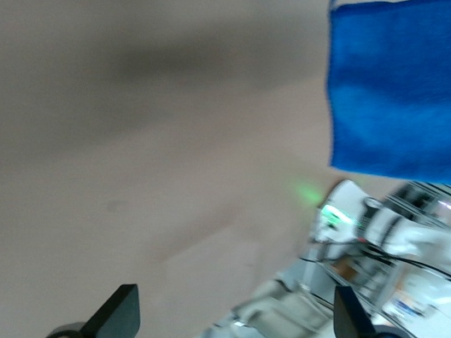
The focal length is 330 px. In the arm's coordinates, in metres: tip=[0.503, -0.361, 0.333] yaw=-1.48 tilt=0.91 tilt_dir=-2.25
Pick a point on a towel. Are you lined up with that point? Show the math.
Towel: pixel (429, 90)
Spot straight below the gripper: (39, 101)
Error right in the picture ≈ 0.271 m
Error up in the picture ≈ 0.020 m
Picture right, in the arm's axes = (cos(yaw), sin(yaw)) = (cos(-1.48), sin(-1.48)) = (0.091, -0.996)
Picture up, in the arm's axes = (-sin(yaw), cos(yaw)) = (0.996, 0.091)
Move = error right × picture right + error up × picture up = 0.271 × (0.091, -0.996) + 0.020 × (0.996, 0.091) = (0.045, -0.268) m
New position = tip + move = (0.503, -0.361) + (0.045, -0.268) = (0.548, -0.629) m
Length of the move = √(0.045² + (-0.268)²) = 0.272 m
Lined up (within 0.02 m)? 0.272 ≥ 0.02, so no
